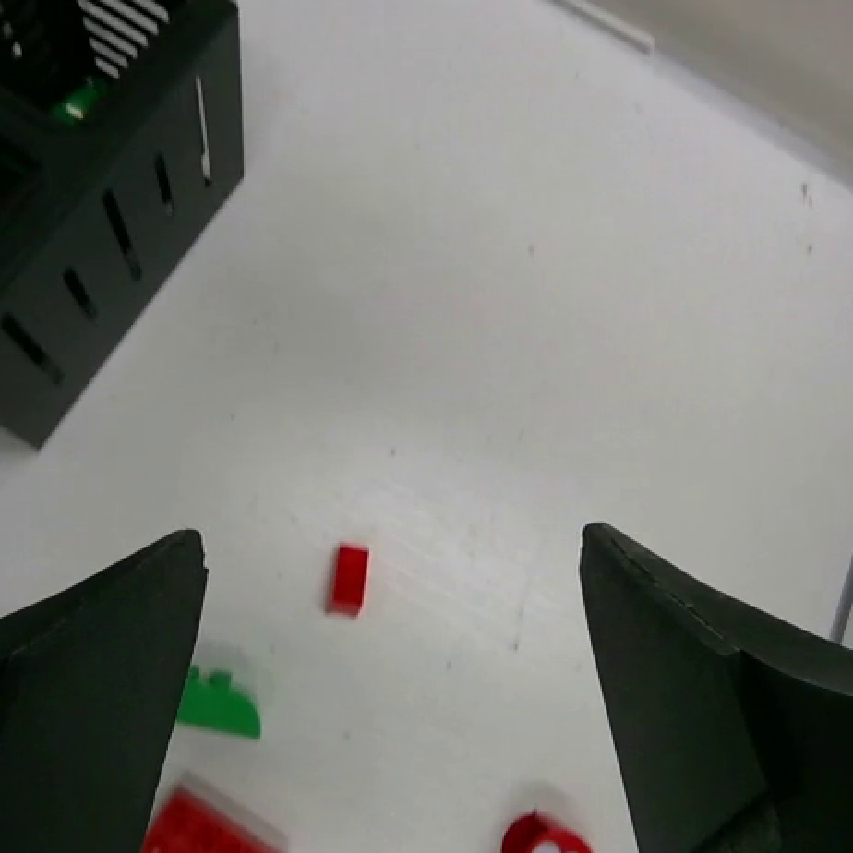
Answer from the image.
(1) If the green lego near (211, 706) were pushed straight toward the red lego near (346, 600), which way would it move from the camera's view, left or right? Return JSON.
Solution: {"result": "right"}
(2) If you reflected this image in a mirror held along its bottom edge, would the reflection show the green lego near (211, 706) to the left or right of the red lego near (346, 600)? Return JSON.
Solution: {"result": "left"}
